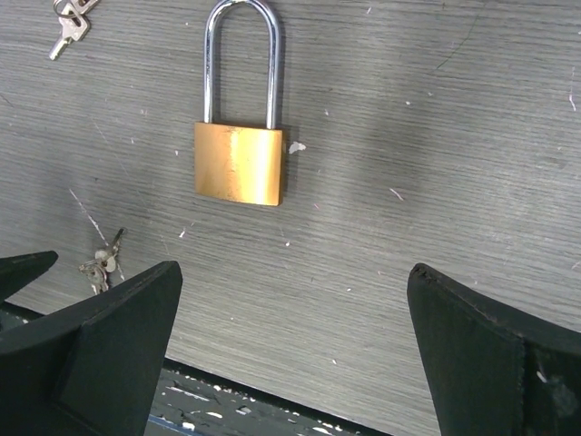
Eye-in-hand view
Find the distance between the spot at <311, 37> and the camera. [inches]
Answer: 8.4 inches
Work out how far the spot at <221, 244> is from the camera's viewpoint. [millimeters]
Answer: 273 millimeters
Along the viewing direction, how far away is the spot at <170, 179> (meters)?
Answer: 0.270 meters
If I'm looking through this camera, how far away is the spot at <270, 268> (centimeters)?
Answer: 26.8 centimeters
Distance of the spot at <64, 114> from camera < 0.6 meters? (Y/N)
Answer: Y
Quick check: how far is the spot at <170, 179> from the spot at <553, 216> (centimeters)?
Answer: 23.3 centimeters
